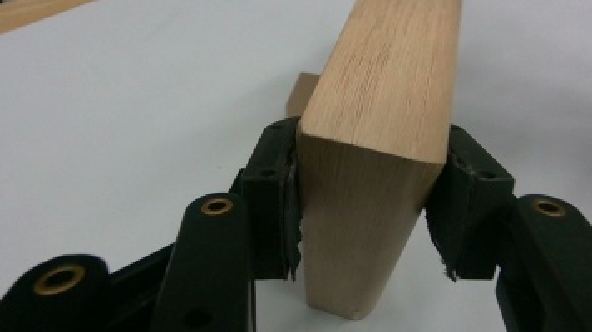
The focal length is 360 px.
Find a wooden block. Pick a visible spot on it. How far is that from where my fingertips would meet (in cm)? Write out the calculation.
Where the fingertips would meet: pixel (358, 160), depth ~ 11.4 cm
Wooden block: pixel (374, 122), depth ~ 7.8 cm
Ahead = object depth - fingertip depth = 7.8 - 11.4 = -3.6 cm
Right of the fingertips ~ 0.1 cm
Down from the fingertips ~ -1.1 cm
Distance = sqrt(ahead**2 + right**2 + down**2) = sqrt((-3.6)**2 + 0.1**2 + (-1.1)**2) = 3.8 cm
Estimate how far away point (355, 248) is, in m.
0.10
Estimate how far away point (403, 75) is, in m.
0.09
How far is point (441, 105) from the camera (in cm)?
8.2
